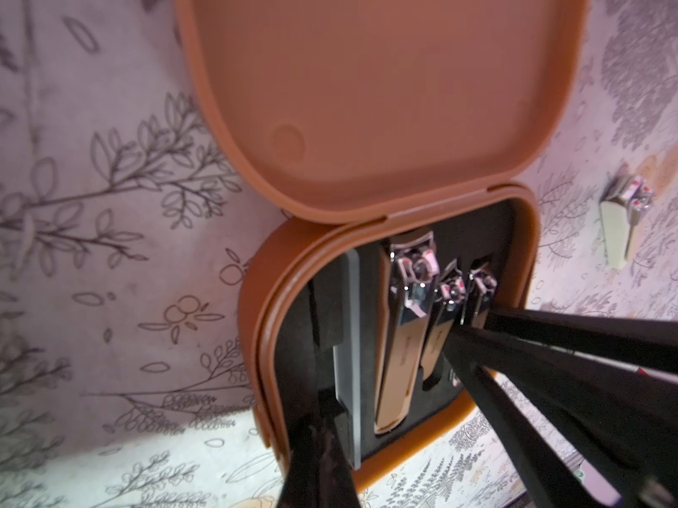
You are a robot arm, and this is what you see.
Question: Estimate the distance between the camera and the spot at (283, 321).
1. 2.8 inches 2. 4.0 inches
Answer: 1. 2.8 inches

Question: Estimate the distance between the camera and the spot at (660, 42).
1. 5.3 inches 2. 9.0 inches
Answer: 1. 5.3 inches

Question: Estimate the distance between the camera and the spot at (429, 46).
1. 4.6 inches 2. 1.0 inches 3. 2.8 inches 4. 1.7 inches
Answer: 3. 2.8 inches

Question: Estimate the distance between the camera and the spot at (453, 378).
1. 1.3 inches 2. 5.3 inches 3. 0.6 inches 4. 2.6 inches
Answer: 2. 5.3 inches

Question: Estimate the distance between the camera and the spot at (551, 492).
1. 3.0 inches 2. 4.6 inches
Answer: 1. 3.0 inches

